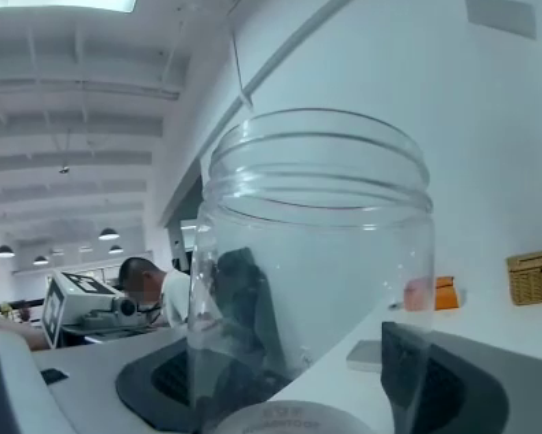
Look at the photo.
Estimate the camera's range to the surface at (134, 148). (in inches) 156.2 inches.
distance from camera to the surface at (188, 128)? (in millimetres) 2280 millimetres from the camera.
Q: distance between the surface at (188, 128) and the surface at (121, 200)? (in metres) roughly 4.740 metres
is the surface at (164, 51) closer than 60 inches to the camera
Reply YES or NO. NO
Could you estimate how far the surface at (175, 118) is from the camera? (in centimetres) I'd say 270.1 centimetres.
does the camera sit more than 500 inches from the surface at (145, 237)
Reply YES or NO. NO
